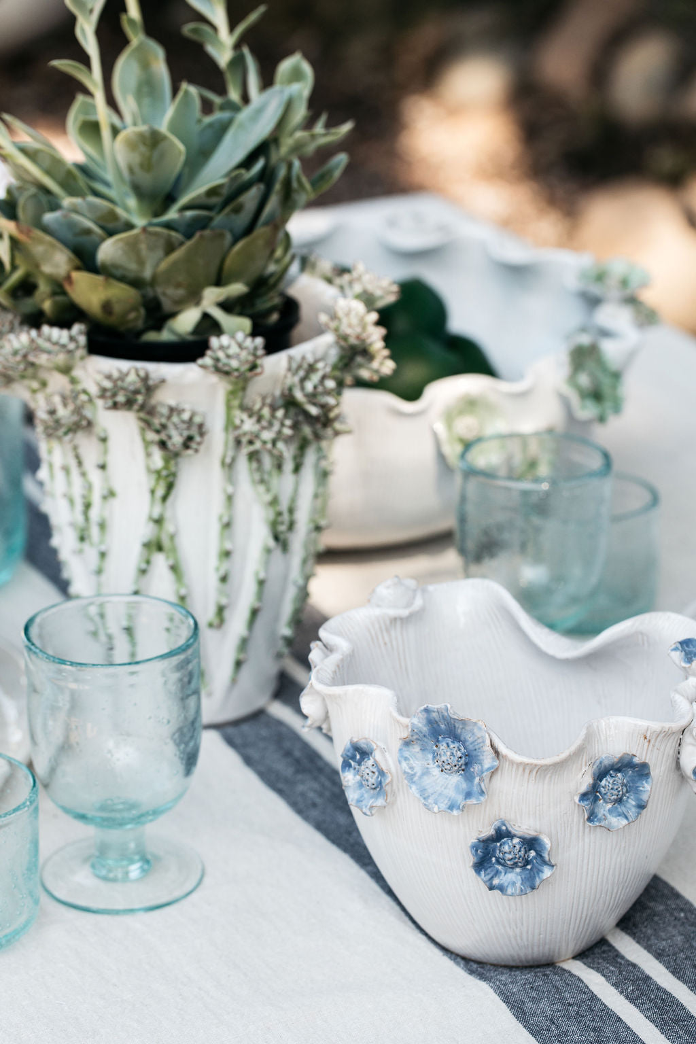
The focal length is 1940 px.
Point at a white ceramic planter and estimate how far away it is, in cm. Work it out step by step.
Position in the image: (189, 518)
Opposite edges: (98, 358), (276, 677)
Size in pixels = √((276 - 98)² + (677 - 358)²) = 365 px
Actual size ≈ 20.4 cm
Depth = focal length · actual size / size in pixels = 1940 · 20.4 / 365 = 108.4 cm
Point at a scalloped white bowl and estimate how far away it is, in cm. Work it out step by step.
Position in the image: (524, 393)
Opposite edges: (329, 546), (583, 255)
Size in pixels = √((583 - 329)² + (546 - 255)²) = 386 px
Actual size ≈ 25.0 cm
Depth = focal length · actual size / size in pixels = 1940 · 25.0 / 386 = 125.6 cm
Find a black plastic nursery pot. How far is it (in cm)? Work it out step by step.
Position in the image: (193, 346)
Opposite edges: (91, 354), (296, 325)
Size in pixels = √((296 - 91)² + (354 - 325)²) = 207 px
Actual size ≈ 11.2 cm
Depth = focal length · actual size / size in pixels = 1940 · 11.2 / 207 = 105.0 cm
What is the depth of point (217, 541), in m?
1.075
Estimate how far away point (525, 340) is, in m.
1.443
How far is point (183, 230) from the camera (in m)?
1.039
